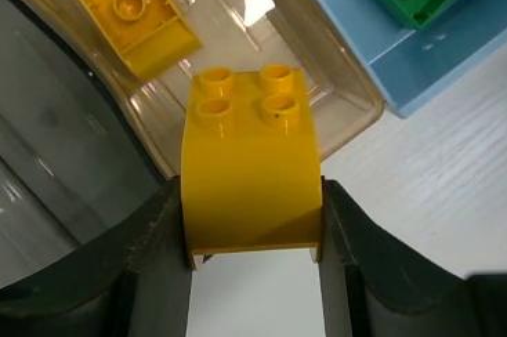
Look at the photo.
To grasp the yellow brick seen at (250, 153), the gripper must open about 31 mm.
